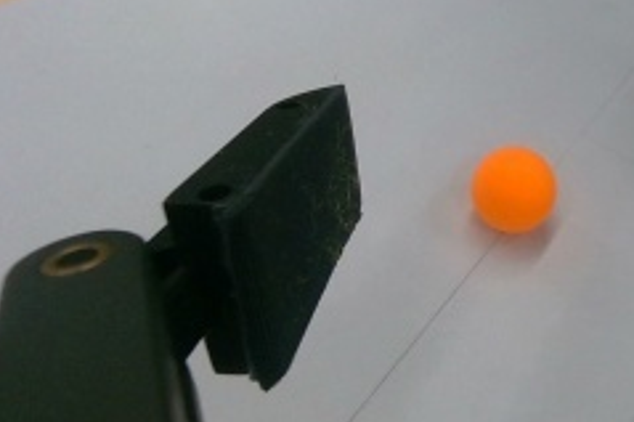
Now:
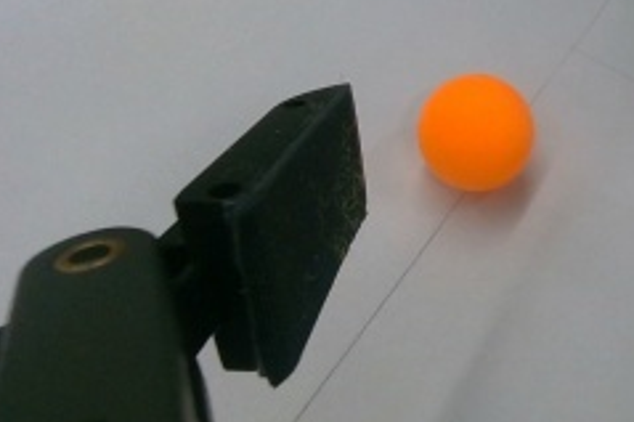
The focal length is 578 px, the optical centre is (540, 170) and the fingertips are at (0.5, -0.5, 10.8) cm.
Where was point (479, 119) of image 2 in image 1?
[520, 177]
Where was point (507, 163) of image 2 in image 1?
[538, 210]
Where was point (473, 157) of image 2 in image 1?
[514, 205]
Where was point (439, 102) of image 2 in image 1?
[489, 163]
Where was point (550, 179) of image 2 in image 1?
[565, 228]
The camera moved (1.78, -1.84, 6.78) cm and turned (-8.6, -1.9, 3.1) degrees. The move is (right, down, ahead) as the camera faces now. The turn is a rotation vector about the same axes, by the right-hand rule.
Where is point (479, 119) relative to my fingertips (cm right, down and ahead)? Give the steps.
Same point in image 1: (520, 177)
Lens distortion: small
Without the rotation = (520, 177) rotated by (8.6, 1.9, -3.1) degrees = (537, 90)
Parallax in x = 537 − 479 = 58 px
Pixels from centre = 537 − 540 = -3 px
Depth = (focal length × move right − pixels from centre × move ahead) ÷ parallax = (578 × 1.78 − (-3) × 6.78) ÷ 58 = (1028.84 − (-20.34)) ÷ 58 = 1049.18 ÷ 58 = 18.1 cm
Right of the camera = (x − centre x) × depth ÷ focal length = (479 − 540) × 18.1 ÷ 578 = -1.9 cm
Down from the camera = (y − centre y) × depth ÷ focal length = (119 − 170) × 18.1 ÷ 578 = -1.6 cm
Offset = (right, down, depth) − fingertips = (-1.9, -1.6, 18.1) − (0.5, -0.5, 10.8) = (-2.4, -1.1, 7.3) cm
Between the fingers? no
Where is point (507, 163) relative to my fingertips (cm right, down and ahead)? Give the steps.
Same point in image 1: (538, 210)
Lens distortion: small
Without the rotation = (538, 210) rotated by (8.6, 1.9, -3.1) degrees = (557, 123)
Parallax in x = 557 − 507 = 50 px
Pixels from centre = 557 − 540 = 17 px
Depth = (focal length × move right − pixels from centre × move ahead) ÷ parallax = (578 × 1.78 − 17 × 6.78) ÷ 50 = (1028.84 − 115.26) ÷ 50 = 913.58 ÷ 50 = 18.3 cm
Right of the camera = (x − centre x) × depth ÷ focal length = (507 − 540) × 18.3 ÷ 578 = -1.0 cm
Down from the camera = (y − centre y) × depth ÷ focal length = (163 − 170) × 18.3 ÷ 578 = -0.2 cm
Offset = (right, down, depth) − fingertips = (-1.0, -0.2, 18.3) − (0.5, -0.5, 10.8) = (-1.5, 0.3, 7.5) cm
Between the fingers? no
